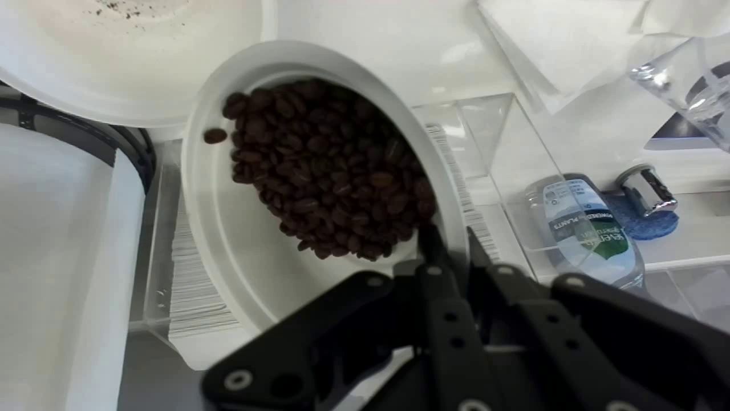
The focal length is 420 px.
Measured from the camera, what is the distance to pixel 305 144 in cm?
18.0

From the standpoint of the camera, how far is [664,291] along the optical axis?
0.502 metres

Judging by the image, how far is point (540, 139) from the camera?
0.430 metres

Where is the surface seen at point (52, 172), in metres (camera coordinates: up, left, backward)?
(0.022, 0.198, -0.263)

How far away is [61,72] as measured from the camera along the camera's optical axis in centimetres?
23.7

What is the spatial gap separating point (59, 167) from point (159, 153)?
8.3 cm

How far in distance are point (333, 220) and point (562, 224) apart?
14.03 inches

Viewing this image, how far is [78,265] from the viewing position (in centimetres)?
24.2

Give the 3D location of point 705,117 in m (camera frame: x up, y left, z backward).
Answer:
(0.069, -0.260, -0.324)

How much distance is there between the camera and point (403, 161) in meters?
0.168

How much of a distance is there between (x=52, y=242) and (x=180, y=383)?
0.180 metres

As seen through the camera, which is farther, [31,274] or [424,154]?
[31,274]

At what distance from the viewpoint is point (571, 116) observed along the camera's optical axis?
414mm

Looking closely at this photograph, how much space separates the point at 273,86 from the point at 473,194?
355 mm

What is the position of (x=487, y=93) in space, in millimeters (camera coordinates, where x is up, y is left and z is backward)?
(98, -103, -360)

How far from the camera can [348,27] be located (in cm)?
28.9

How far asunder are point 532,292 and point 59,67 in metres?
0.269

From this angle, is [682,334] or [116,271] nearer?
[682,334]

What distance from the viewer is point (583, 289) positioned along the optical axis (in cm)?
11.6

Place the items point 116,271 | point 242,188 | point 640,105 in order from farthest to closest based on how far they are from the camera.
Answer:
point 640,105, point 116,271, point 242,188

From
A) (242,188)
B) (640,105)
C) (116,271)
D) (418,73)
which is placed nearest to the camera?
(242,188)

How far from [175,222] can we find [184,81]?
4.50 inches

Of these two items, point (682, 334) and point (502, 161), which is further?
point (502, 161)
